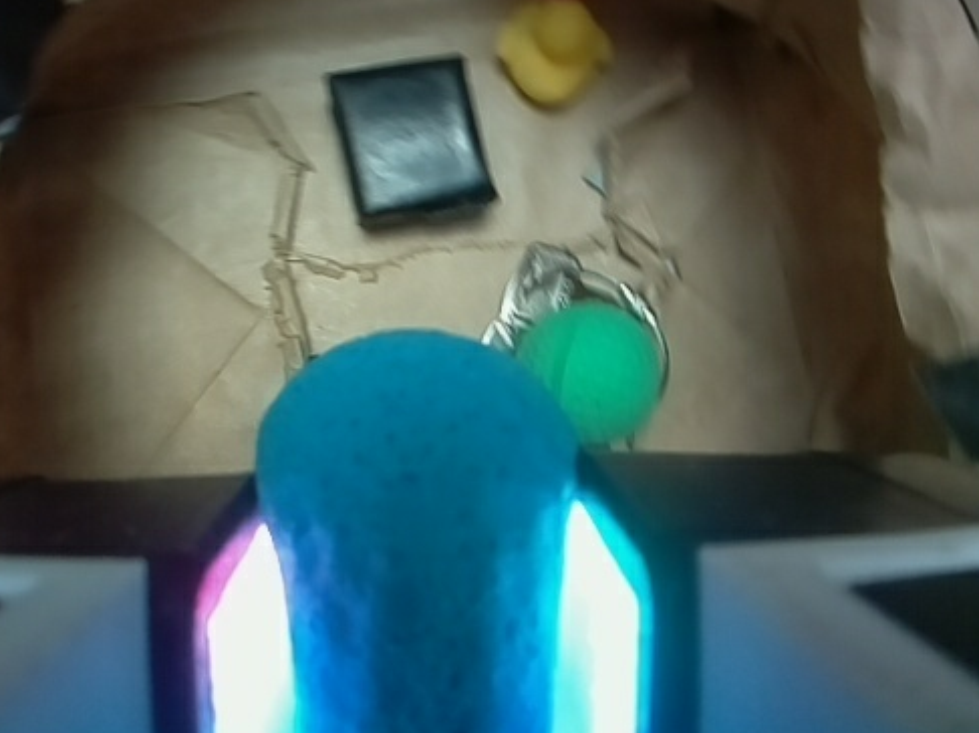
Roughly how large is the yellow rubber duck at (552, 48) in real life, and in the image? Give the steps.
True span ≈ 3.6 cm
Edge pixels: (516, 11), (588, 84)
Span in pixels = √((588 - 516)² + (84 - 11)²) = 103 px
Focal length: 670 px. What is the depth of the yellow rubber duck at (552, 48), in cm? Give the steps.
Distance from the camera = focal length × true span / span in pixels = 670 × 3.6 / 103 = 23.4 cm
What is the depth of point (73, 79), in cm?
22.7
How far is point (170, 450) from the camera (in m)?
0.22
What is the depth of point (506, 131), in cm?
23.2
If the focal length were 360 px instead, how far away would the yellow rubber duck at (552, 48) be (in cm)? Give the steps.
Distance from the camera = focal length × true span / span in pixels = 360 × 3.6 / 103 = 12.6 cm
